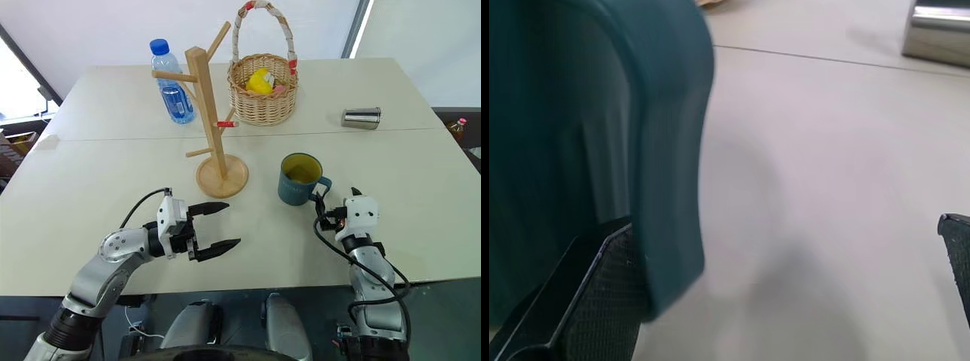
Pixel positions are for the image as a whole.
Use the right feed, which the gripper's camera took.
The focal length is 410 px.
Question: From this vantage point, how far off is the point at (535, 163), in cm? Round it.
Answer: 8cm

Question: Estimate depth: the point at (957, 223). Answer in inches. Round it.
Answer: 4in

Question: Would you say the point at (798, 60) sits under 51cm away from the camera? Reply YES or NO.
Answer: YES

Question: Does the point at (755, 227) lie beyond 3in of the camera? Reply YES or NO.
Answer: YES

